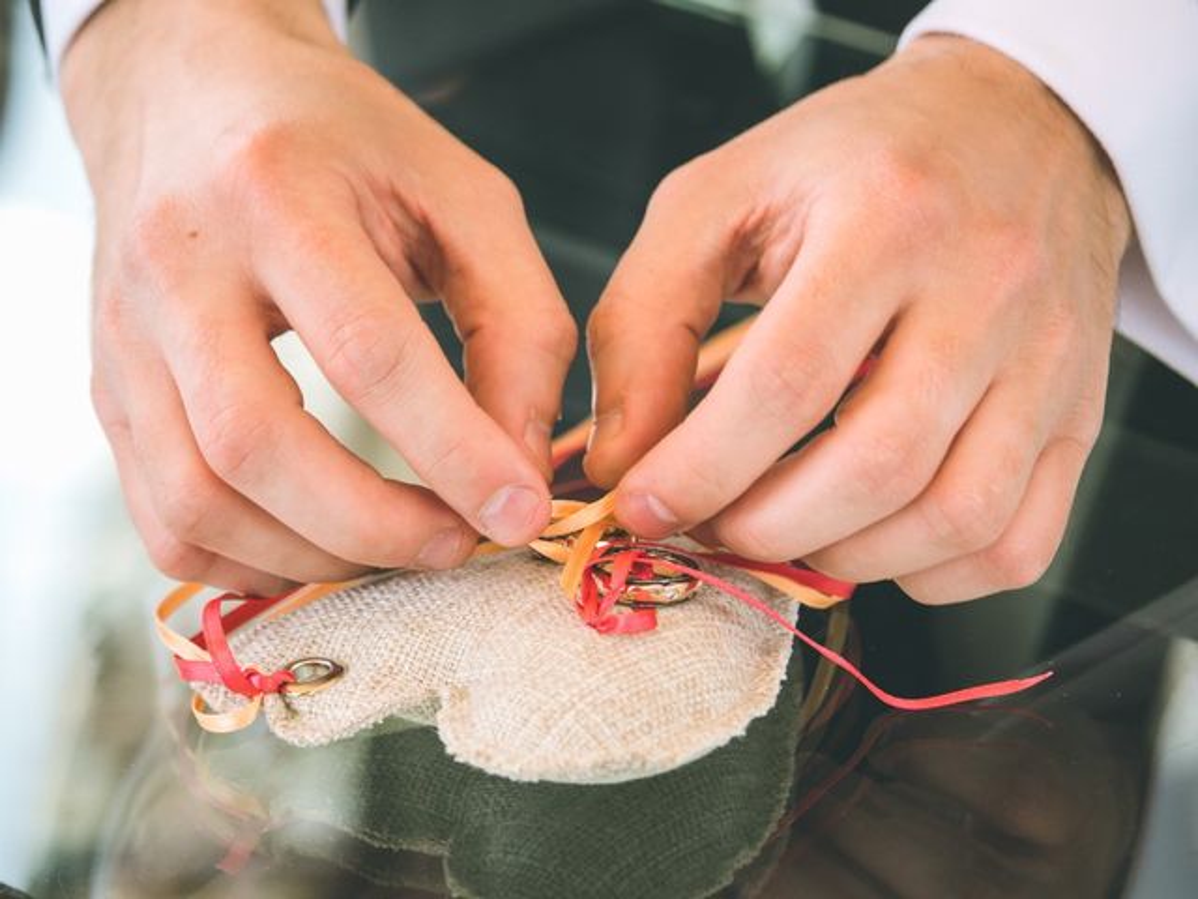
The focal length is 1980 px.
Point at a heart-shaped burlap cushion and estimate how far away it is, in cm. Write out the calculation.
Position in the image: (523, 669)
Opposite edges: (203, 692), (781, 680)
Apparent size = √((781 − 203)² + (692 − 680)²) = 578 px
Actual size ≈ 12.7 cm
Depth = focal length × actual size ÷ apparent size = 1980 × 12.7 ÷ 578 = 43.5 cm
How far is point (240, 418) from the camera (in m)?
0.410
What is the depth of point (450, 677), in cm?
43.8
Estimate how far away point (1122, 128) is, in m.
0.474
